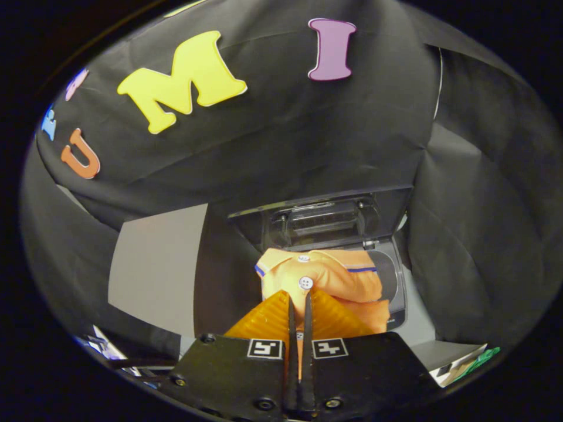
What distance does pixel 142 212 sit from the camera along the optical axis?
844mm

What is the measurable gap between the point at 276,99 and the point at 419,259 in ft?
3.245

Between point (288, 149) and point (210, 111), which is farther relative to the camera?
point (288, 149)

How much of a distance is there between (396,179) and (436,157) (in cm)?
25.0

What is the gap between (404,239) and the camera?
0.848 metres

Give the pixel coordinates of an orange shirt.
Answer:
(332, 278)

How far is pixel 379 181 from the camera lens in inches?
30.72

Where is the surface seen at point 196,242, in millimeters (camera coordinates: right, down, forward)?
(-160, 67, 325)

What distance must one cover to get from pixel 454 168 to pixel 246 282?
0.750m

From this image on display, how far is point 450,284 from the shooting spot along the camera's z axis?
0.488m

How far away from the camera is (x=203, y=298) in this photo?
27.6cm

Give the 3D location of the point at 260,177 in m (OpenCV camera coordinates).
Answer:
(-0.090, -0.164, 0.793)

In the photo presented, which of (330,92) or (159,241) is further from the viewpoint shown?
(330,92)

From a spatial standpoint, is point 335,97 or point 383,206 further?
point 335,97

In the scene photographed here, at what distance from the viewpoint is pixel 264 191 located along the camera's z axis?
0.887m

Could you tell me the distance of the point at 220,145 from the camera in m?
0.591

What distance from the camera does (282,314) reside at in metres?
0.096

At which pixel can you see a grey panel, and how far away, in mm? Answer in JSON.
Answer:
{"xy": [159, 270], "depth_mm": 304}

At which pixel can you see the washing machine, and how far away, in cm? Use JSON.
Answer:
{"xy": [399, 293], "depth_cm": 35.9}

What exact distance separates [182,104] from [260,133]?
292mm
